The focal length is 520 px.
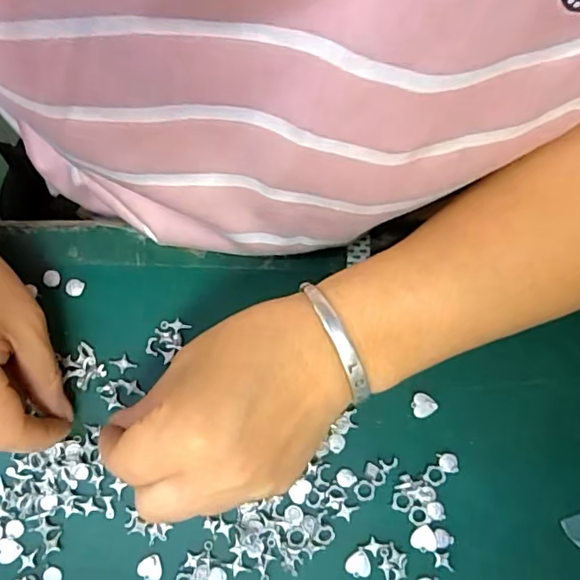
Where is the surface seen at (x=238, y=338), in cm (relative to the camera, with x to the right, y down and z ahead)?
(-2.2, 2.0, 20.3)

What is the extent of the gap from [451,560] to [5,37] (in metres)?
0.293

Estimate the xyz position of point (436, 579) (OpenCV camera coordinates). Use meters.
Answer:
(0.071, 0.144, 0.253)

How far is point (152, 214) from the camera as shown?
0.262 meters

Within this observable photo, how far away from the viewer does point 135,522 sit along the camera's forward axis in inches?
9.47

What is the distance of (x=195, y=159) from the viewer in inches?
8.84

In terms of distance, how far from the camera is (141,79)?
199 mm

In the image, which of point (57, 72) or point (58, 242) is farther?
point (58, 242)

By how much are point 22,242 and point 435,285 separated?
21.2 cm

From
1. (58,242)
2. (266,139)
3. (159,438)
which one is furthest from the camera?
(58,242)

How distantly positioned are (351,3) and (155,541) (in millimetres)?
236

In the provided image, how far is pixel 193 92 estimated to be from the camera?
205 mm

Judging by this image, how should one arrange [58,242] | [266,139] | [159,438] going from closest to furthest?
[159,438]
[266,139]
[58,242]

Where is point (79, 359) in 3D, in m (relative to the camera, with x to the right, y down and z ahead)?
(-0.112, 0.037, 0.259)

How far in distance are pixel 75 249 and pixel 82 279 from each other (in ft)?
0.057

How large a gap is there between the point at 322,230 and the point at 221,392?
3.96 inches

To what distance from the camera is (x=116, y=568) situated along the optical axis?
0.235m

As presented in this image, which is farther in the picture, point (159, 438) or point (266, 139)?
point (266, 139)

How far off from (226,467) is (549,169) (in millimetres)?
167

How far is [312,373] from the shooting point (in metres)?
0.203

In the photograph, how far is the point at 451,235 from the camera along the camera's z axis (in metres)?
0.220

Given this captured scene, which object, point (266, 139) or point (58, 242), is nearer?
point (266, 139)

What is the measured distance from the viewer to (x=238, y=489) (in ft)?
0.619
